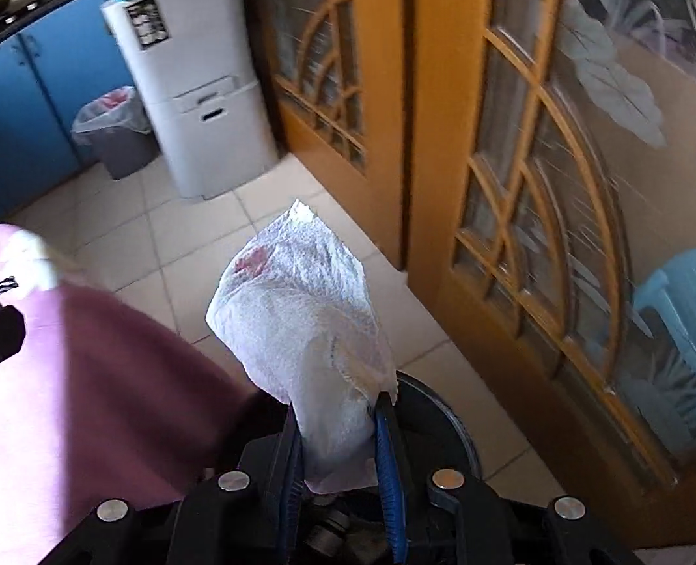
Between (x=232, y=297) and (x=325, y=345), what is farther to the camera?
(x=232, y=297)

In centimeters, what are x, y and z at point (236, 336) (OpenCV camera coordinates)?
(-3.7, 1.8, 12.8)

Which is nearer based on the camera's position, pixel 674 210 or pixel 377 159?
pixel 674 210

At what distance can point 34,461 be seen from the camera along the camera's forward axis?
15.5 centimetres

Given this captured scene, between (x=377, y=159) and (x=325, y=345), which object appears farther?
(x=377, y=159)

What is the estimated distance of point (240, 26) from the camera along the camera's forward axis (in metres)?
0.88

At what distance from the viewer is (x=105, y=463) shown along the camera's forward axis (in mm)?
185

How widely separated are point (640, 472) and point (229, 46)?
1.26 metres

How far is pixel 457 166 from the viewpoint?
1.827 ft

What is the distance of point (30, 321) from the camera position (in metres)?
0.21

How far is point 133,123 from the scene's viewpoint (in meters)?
1.22

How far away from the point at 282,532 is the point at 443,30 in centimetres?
53.5

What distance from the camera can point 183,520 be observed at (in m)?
0.06

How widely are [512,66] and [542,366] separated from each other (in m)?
0.44

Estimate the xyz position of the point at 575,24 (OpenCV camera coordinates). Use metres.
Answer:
(0.217, -0.249, 0.273)

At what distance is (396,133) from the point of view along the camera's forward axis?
2.169ft

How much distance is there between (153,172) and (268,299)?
146.3 cm

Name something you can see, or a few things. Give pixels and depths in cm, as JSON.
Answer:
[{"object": "white paper towel", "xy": [308, 330], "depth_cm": 11.7}, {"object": "black bin", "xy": [445, 422], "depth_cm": 30.5}]
